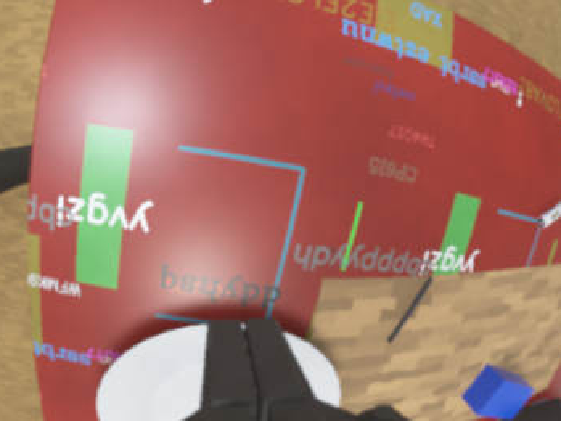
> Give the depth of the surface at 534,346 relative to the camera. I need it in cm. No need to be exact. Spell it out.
Thirty-two centimetres
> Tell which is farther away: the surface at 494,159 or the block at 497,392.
The block at 497,392
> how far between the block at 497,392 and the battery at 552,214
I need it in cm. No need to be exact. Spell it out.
Eighteen centimetres
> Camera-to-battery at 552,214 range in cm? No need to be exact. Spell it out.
Twenty-six centimetres
